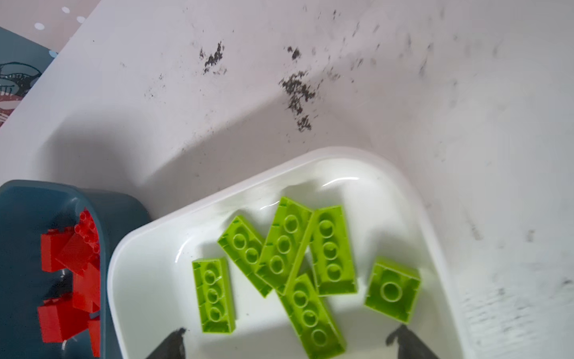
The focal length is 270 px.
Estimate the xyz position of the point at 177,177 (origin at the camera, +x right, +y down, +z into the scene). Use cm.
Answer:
(-11.0, -0.1, 27.3)

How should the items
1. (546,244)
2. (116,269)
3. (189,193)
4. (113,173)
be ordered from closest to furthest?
(546,244)
(116,269)
(189,193)
(113,173)

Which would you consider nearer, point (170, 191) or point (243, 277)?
point (243, 277)

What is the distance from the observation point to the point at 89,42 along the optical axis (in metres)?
0.313

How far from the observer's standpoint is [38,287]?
0.307 m

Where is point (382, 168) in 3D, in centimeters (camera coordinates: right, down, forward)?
(5.2, -0.5, 14.5)

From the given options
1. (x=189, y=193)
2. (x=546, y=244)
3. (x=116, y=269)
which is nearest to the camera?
(x=546, y=244)

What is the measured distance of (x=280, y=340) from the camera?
236mm

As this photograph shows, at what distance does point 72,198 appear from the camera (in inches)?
12.27

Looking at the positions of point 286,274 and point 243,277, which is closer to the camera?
point 286,274

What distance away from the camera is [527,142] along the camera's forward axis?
0.174 metres

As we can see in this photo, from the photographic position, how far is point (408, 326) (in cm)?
19.7

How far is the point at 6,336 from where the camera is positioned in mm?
285

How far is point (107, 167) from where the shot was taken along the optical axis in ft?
1.004

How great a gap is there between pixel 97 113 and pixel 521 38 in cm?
39.2

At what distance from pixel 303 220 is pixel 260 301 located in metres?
0.092

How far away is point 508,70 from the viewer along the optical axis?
0.582 ft

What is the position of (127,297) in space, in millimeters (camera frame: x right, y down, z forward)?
(-134, 93, 225)

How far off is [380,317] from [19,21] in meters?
0.459

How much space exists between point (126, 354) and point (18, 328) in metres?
0.181

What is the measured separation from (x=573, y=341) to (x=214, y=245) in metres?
0.273

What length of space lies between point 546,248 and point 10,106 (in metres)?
0.598

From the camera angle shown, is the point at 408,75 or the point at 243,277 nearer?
the point at 408,75
